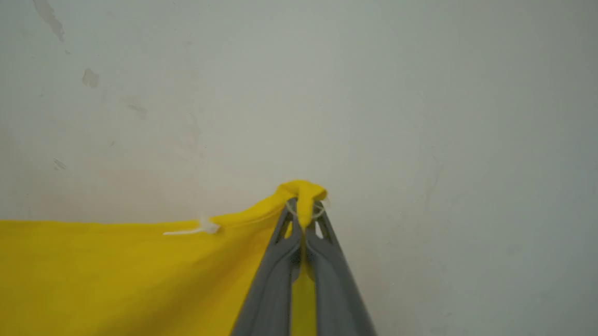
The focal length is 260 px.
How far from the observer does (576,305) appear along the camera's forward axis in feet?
1.004

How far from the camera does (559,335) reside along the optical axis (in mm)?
325

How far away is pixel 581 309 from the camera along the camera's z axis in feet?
1.014

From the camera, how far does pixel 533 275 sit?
0.965 feet

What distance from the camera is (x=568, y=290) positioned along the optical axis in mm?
298

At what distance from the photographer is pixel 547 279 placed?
29.4 centimetres
